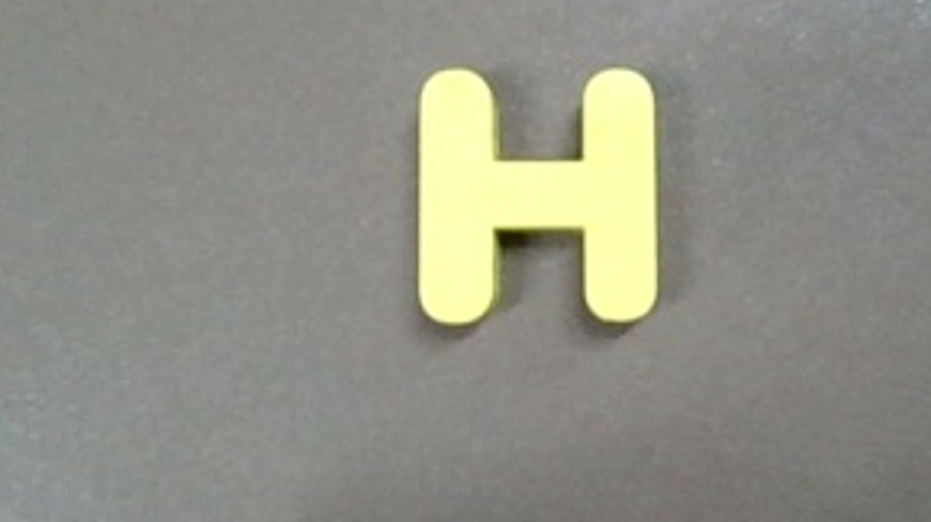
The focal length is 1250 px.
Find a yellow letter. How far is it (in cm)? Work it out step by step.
Pixel: (478, 194)
Edges: (420, 196), (655, 196)
Span in pixels = 655 − 420 = 235 px
Actual span ≈ 2.9 cm
Distance = focal length × actual span / span in pixels = 1250 × 2.9 / 235 = 15.4 cm
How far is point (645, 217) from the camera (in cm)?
15.6
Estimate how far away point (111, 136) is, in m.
0.161
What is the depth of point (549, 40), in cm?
16.5
